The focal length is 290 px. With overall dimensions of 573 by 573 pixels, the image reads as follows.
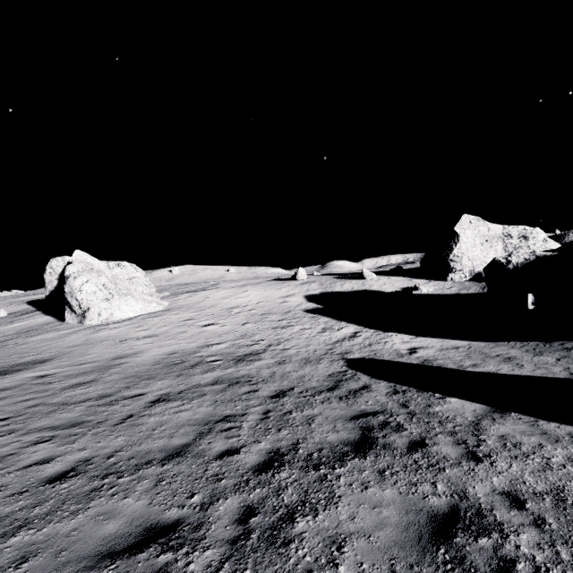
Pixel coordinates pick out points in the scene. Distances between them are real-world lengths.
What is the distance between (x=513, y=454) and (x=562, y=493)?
48.3 inches

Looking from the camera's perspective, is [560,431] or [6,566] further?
[560,431]

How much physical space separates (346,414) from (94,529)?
237 inches

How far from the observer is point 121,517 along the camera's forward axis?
443 centimetres

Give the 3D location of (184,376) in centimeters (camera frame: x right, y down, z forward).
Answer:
(-441, 391, 1244)

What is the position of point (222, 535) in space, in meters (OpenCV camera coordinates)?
(-0.90, 3.49, 4.01)

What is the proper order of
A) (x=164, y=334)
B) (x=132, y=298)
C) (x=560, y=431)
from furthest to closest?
(x=132, y=298)
(x=164, y=334)
(x=560, y=431)

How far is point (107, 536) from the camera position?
160 inches

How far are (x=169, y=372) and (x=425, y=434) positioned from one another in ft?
34.9

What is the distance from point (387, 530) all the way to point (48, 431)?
884 centimetres

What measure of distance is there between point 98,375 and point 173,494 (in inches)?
407

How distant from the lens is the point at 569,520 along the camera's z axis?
156 inches

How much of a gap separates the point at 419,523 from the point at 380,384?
6815 millimetres

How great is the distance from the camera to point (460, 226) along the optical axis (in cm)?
3250

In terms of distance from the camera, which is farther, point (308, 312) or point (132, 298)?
point (132, 298)

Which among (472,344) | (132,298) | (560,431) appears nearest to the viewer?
(560,431)

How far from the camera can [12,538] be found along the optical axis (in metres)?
4.15

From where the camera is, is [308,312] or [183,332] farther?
[308,312]

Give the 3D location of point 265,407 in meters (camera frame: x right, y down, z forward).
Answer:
(-0.65, 3.75, 8.85)

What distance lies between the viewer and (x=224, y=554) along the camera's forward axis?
3.70 meters

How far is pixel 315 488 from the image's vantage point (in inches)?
195

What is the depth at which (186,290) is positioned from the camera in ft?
131

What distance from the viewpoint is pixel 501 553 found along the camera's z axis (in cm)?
351
